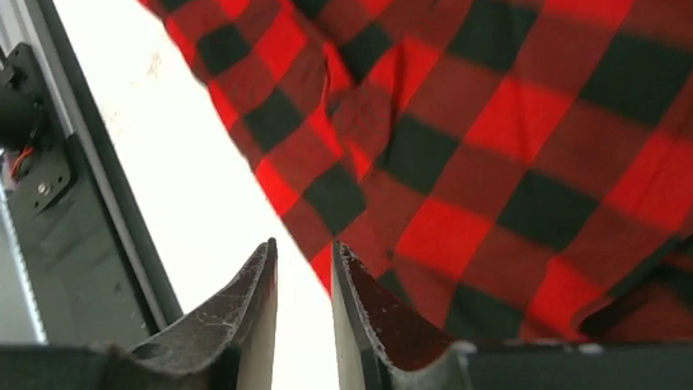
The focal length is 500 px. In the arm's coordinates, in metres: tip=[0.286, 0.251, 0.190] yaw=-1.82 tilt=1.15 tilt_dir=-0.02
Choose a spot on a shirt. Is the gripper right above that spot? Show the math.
Shirt: pixel (479, 96)
Spot straight below the gripper: (431, 277)
Error right in the image ≈ 0.037 m
Error up in the image ≈ 0.097 m
Image right, in the arm's axes = (cos(yaw), sin(yaw)) = (cos(-1.82), sin(-1.82)) = (-0.247, -0.969)
Image up, in the arm's axes = (-sin(yaw), cos(yaw)) = (0.969, -0.247)
Move = error right × image right + error up × image up = 0.037 × (-0.247, -0.969) + 0.097 × (0.969, -0.247) = (0.085, -0.060) m
Target = tip + move = (0.286, 0.251) + (0.085, -0.060) = (0.371, 0.191) m
Distance to move = √(0.085² + (-0.060)²) = 0.104 m
Lined up (within 0.02 m)? 0.104 ≥ 0.02, so no
